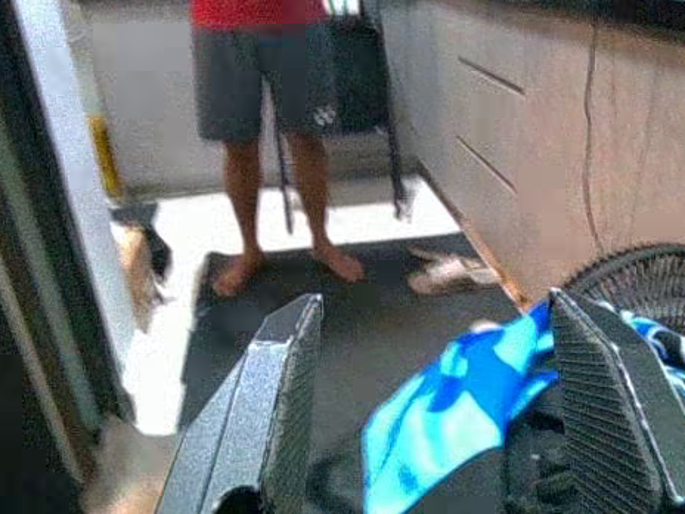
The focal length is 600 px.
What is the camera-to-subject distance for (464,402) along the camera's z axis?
0.23 m

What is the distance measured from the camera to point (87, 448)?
1096 mm

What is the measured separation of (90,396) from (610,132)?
1.08 metres

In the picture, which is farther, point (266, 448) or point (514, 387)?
point (514, 387)

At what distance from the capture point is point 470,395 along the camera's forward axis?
0.23 m

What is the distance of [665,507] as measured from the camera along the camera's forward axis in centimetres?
6.8

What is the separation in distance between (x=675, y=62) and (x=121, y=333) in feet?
3.73

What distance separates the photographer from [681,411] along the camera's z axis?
0.08m

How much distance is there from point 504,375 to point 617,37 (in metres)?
0.94

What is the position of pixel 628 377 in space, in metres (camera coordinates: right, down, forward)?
(0.039, 0.016, 0.082)

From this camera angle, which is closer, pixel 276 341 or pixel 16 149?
pixel 276 341

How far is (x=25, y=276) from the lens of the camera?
920 mm

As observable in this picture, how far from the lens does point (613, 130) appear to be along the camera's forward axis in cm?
103.1

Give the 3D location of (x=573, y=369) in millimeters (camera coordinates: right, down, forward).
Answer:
(37, 18, 98)

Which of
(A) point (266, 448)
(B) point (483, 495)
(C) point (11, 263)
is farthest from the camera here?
(C) point (11, 263)

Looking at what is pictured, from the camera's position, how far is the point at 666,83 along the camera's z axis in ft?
2.90

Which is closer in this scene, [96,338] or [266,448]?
[266,448]

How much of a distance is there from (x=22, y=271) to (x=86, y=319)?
0.818 ft

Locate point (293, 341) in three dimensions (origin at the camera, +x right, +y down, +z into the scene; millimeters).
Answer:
(-7, 13, 92)

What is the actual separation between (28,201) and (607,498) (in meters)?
1.08

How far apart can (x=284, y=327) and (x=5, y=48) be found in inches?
40.14

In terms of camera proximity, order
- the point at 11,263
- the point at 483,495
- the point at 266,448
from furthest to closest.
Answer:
the point at 11,263 → the point at 483,495 → the point at 266,448

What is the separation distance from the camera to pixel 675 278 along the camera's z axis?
648mm
